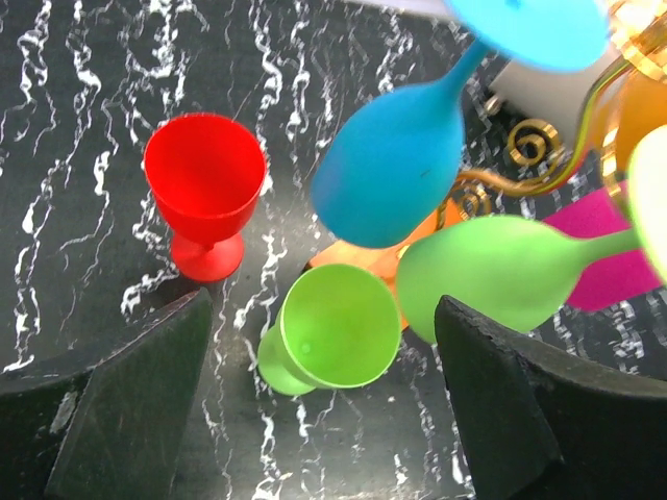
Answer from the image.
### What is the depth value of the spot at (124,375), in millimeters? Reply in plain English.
In camera coordinates, the spot at (124,375) has a depth of 87 mm.

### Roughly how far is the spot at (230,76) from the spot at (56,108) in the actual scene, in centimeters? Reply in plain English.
The distance separating the spot at (230,76) and the spot at (56,108) is roughly 20.3 cm.

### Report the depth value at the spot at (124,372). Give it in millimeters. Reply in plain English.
The spot at (124,372) has a depth from the camera of 87 mm.

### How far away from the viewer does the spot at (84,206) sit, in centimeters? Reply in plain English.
From where the picture was taken, the spot at (84,206) is about 41.1 cm away.

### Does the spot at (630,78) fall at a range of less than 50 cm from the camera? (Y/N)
Y

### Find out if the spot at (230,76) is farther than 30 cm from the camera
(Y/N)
Y

